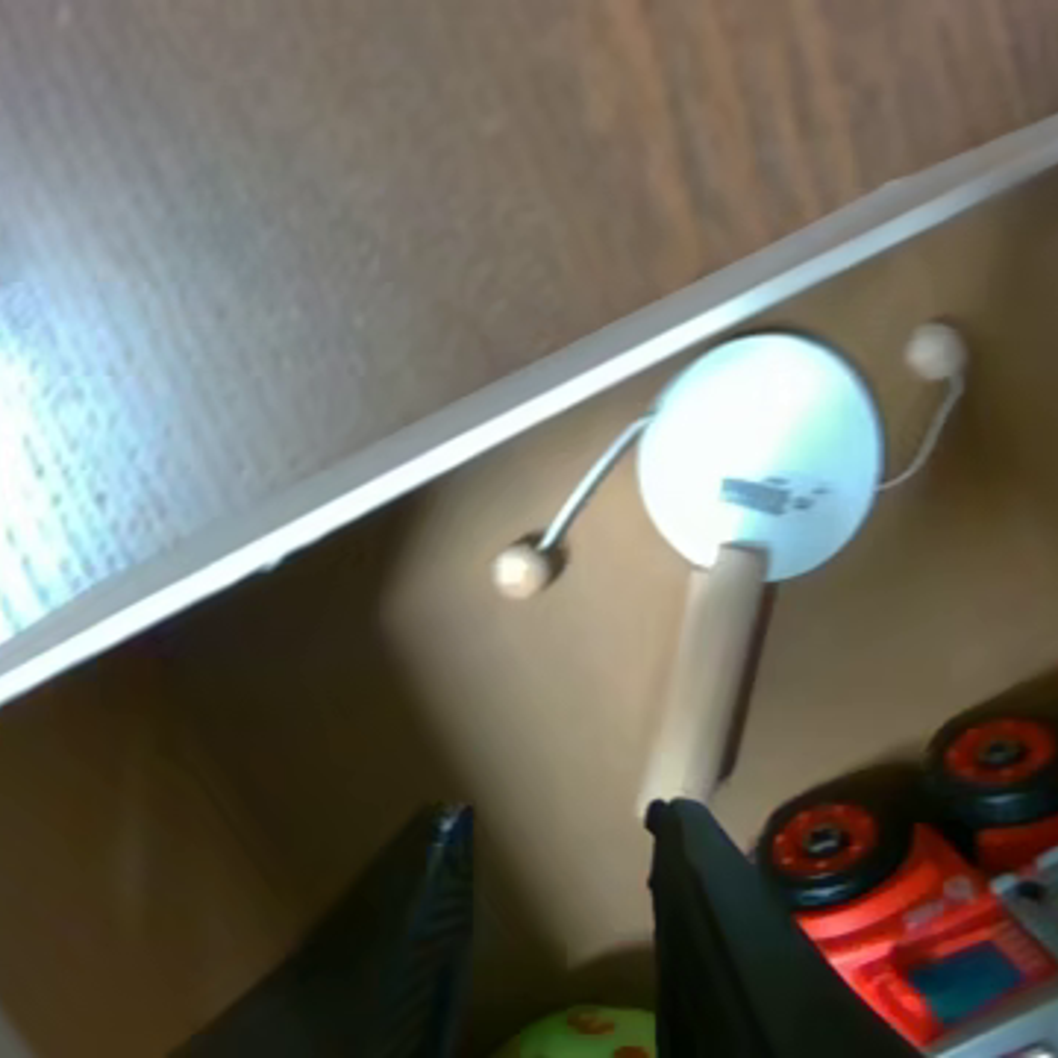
How wide does the white disc measure? I need it in mm.
=> 52 mm
From the camera, how far is the white disc? I need it in mm.
=> 201 mm
